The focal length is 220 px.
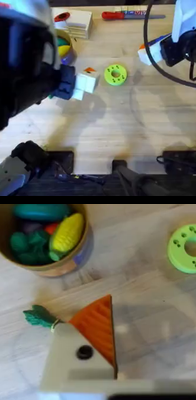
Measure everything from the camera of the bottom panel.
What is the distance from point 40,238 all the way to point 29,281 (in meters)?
0.09

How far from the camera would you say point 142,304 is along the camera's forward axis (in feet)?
1.29

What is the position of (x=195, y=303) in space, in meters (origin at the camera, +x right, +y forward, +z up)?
(0.181, 0.389, -0.003)

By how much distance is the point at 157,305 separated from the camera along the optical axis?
1.285 feet

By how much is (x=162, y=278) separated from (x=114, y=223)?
0.15 meters

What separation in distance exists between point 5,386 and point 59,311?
0.16m

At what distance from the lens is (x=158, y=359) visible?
371 millimetres

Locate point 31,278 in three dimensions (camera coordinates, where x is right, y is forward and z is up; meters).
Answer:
(-0.126, 0.416, 0.043)

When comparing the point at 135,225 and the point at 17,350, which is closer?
the point at 17,350

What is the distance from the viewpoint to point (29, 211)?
1.220ft

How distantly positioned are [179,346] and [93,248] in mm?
244

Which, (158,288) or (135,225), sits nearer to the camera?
(158,288)

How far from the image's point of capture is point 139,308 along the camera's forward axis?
1.285 ft

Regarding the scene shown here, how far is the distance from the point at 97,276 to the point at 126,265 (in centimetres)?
6.0

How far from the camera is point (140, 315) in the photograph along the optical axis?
0.39m

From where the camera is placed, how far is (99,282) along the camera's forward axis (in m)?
0.41

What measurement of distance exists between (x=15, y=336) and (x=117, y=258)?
236mm

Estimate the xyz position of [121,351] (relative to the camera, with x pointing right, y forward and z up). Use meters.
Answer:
(0.041, 0.377, -0.087)

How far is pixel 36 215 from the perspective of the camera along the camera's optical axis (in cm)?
37.4

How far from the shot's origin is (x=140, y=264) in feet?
1.35
